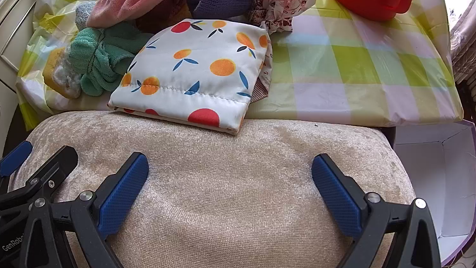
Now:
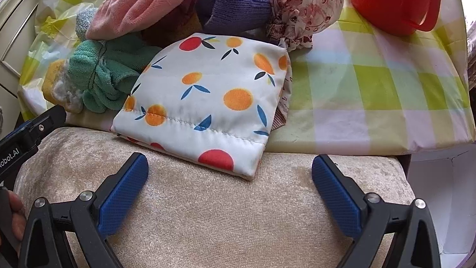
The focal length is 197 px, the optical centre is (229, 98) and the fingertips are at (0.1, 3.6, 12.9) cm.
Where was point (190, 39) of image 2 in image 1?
[181, 23]
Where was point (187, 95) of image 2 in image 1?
[178, 67]
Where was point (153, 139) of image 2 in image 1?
[148, 106]
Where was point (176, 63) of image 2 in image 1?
[168, 43]
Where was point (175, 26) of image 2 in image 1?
[167, 15]
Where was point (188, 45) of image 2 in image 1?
[179, 28]
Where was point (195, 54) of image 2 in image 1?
[185, 34]
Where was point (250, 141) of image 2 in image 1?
[234, 101]
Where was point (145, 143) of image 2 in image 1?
[140, 111]
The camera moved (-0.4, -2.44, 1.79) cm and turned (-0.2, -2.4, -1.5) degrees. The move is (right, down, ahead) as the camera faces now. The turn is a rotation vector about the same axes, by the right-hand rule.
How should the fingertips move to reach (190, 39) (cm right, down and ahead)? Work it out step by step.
Same point in image 1: (181, 23)
Lens distortion: too large to triangulate
Depth by eye: about 16.3 cm
Right of the camera: about -3.4 cm
Down from the camera: about -5.1 cm
From the fingertips = (right, down, depth) - fingertips = (-3.4, -5.1, 16.3) - (0.1, 3.6, 12.9) = (-3.5, -8.7, 3.4) cm
Between the fingers? no
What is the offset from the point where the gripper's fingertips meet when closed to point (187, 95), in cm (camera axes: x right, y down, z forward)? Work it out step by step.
Same point in image 1: (178, 67)
Lens distortion: small
Corrected for the turn = (178, 67) rotated by (0.2, 2.4, 1.5) degrees = (188, 65)
Parallax in y = 65 - 95 = -30 px
Pixels from centre = 65 - 98 = -33 px
Depth = (focal length * move down - pixels from centre * move ahead) / parallax = (197 * (-2.44) - (-33) * 1.79) / (-30) = (-480.68 - (-59.07)) / (-30) = -421.61 / (-30) = 14.1 cm
Right of the camera = (x - centre x) * depth / focal length = (187 - 229) * 14.1 / 197 = -3.0 cm
Down from the camera = (y - centre y) * depth / focal length = (95 - 98) * 14.1 / 197 = -0.2 cm
From the fingertips = (right, down, depth) - fingertips = (-3.0, -0.2, 14.1) - (0.1, 3.6, 12.9) = (-3.1, -3.8, 1.2) cm
Between the fingers? no
